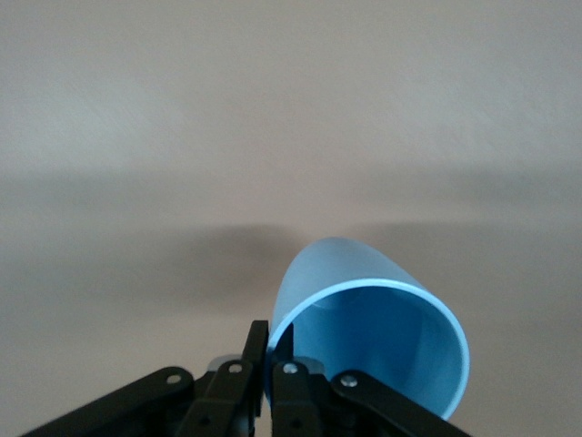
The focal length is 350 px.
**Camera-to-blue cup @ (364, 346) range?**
The scene depth at the blue cup @ (364, 346) is 20.5 centimetres.

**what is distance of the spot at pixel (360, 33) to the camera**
The range from the camera to the spot at pixel (360, 33) is 27.5 centimetres.

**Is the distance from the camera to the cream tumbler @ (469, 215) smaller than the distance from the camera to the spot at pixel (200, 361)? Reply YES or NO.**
I'd need a view that shows the cream tumbler, and this one doesn't.

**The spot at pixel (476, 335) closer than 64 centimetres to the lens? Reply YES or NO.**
YES.

